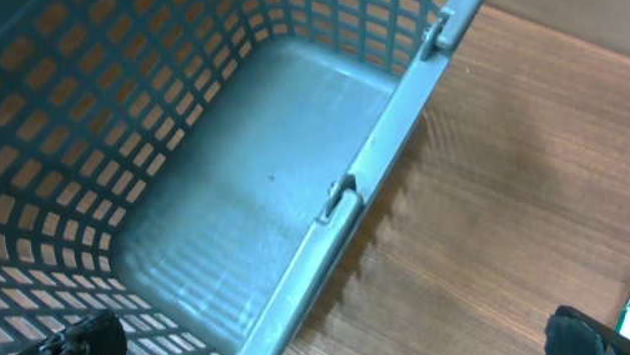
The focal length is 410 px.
From the viewpoint of this photo, the spot at pixel <458, 104> is 19.8 in away.
distance from the spot at pixel <460, 8> to the spot at pixel <242, 309> is roughly 13.6 in
Looking at the spot at pixel <619, 185> and the spot at pixel <494, 35>, the one further back is the spot at pixel <494, 35>.
Measured from the camera, the spot at pixel <76, 103> is 14.2 in away.
Of the two, the spot at pixel <460, 8> and the spot at pixel <181, 99>, the farther is the spot at pixel <181, 99>.
